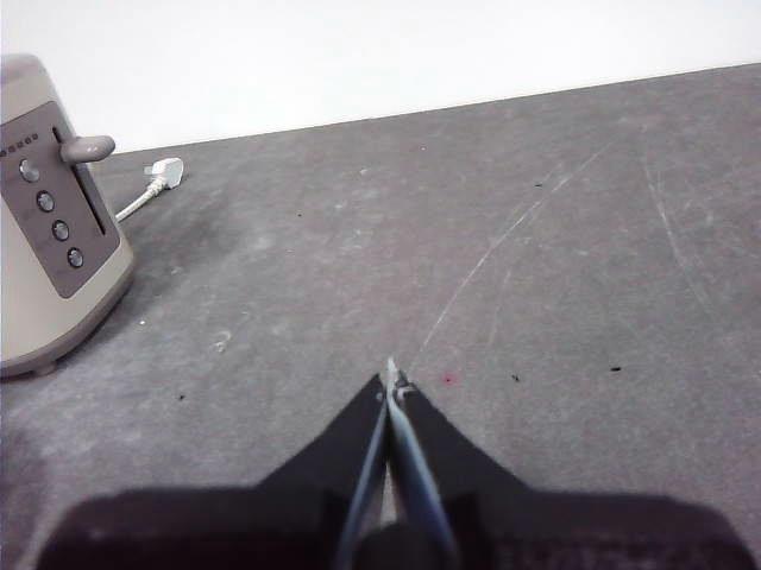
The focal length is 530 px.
**Question:** How far forward until the jaws are level with the toaster?
**Answer:** Close to 22.6 centimeters.

**Question:** Side of the toaster with respect to the end effector: left or right?
**Answer:** For the toaster, it's left.

